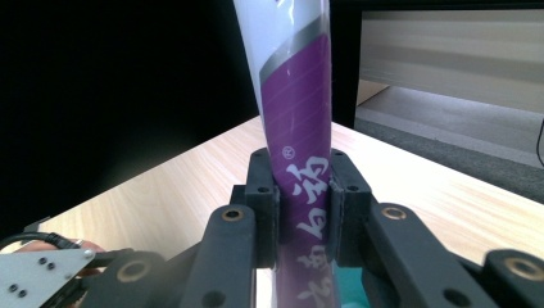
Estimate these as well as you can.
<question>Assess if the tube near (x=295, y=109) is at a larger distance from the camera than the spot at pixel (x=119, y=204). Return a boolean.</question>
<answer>false</answer>
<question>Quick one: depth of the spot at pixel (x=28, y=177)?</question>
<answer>roughly 0.655 meters</answer>
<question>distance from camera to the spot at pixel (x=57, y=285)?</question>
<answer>roughly 0.214 meters</answer>
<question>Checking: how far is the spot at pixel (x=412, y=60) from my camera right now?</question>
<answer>roughly 1.512 meters</answer>
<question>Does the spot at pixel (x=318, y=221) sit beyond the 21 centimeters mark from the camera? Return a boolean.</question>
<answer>false</answer>
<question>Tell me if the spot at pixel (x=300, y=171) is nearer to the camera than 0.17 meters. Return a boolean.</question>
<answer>true</answer>
